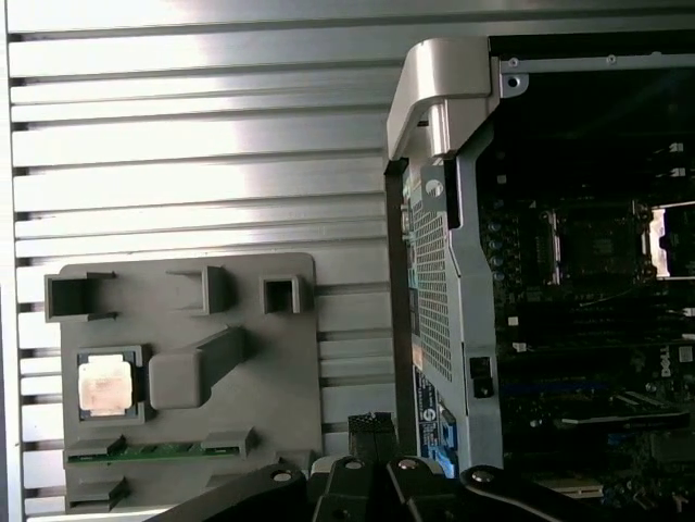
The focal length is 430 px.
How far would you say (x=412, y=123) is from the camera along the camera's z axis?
9.81 inches

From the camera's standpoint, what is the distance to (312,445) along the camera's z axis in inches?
14.48

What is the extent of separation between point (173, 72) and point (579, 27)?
1.215 feet

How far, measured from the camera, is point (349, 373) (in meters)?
0.375

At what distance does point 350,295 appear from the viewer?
1.238 feet

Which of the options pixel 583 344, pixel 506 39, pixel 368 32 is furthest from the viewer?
pixel 368 32

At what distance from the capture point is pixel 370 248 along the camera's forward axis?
379mm

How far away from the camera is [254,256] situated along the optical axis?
1.224 ft

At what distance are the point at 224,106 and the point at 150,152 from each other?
0.077 m

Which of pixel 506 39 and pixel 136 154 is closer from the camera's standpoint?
pixel 506 39

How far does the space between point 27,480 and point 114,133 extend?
1.017ft

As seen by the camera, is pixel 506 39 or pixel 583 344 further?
pixel 583 344

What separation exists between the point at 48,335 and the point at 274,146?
25.8cm

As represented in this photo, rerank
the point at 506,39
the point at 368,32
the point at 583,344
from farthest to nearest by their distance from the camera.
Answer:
1. the point at 368,32
2. the point at 583,344
3. the point at 506,39

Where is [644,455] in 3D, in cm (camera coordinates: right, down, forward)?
(25.1, 15.9, 35.7)

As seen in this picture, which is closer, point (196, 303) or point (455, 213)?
point (455, 213)

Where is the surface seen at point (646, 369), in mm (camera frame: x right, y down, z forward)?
(255, 88, 361)

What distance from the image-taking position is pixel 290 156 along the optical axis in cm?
38.0

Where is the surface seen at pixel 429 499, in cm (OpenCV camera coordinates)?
(1.8, 5.1, 9.4)

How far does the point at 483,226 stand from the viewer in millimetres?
360

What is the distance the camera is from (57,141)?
37.7 cm

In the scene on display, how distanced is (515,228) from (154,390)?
294 millimetres

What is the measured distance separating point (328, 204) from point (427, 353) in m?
0.157
